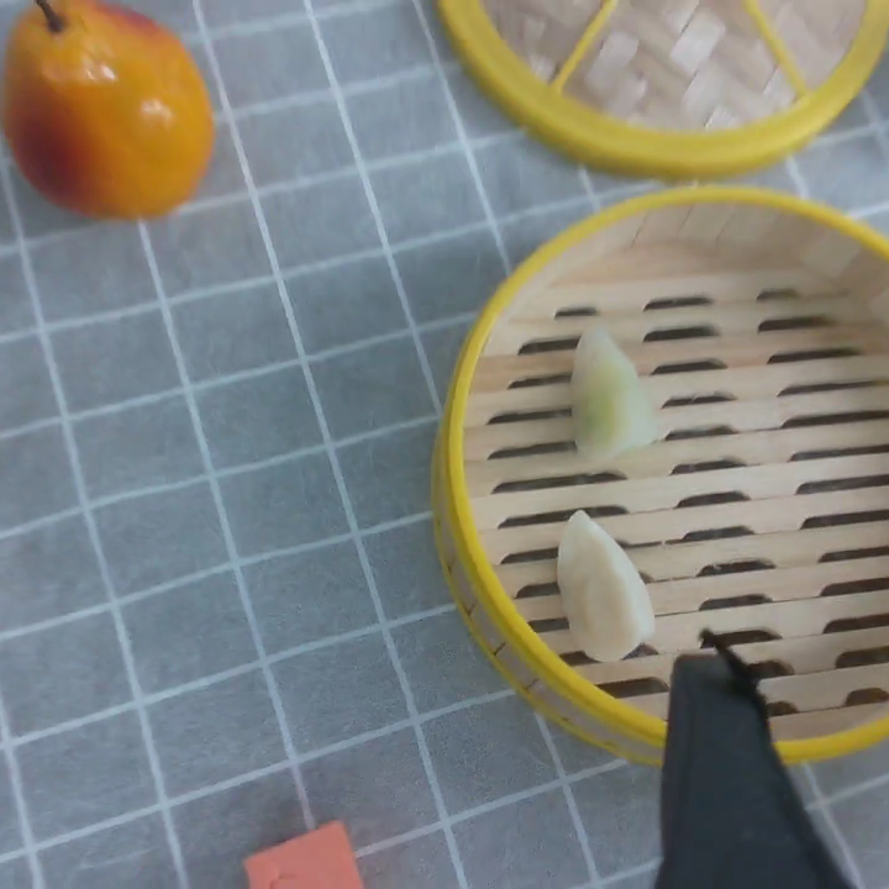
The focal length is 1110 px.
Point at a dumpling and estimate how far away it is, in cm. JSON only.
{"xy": [605, 596], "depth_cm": 41.5}
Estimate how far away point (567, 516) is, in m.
0.44
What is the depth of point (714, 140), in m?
0.50
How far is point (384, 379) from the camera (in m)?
0.48
